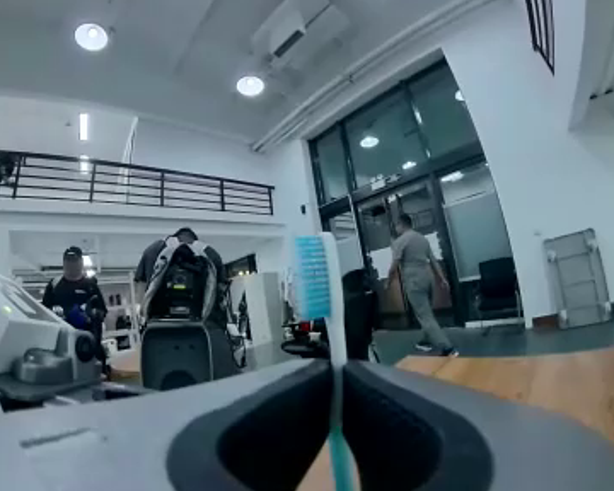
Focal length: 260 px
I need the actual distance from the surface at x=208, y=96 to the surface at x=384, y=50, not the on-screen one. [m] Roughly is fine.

4.3 metres

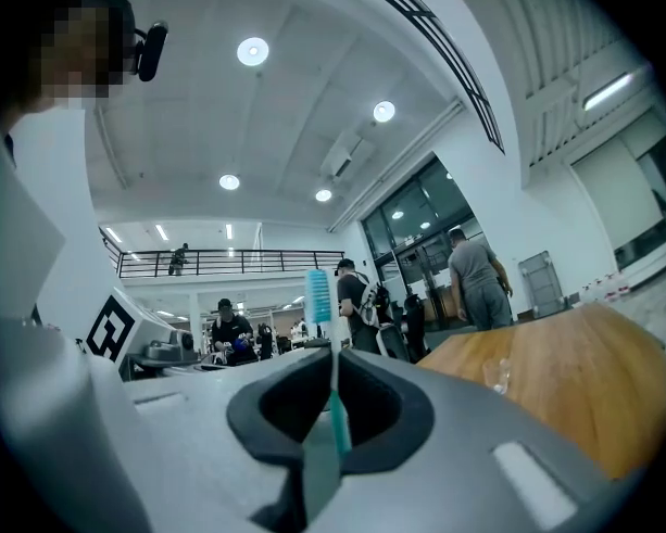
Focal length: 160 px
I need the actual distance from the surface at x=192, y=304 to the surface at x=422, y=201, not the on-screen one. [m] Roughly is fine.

7.1 metres

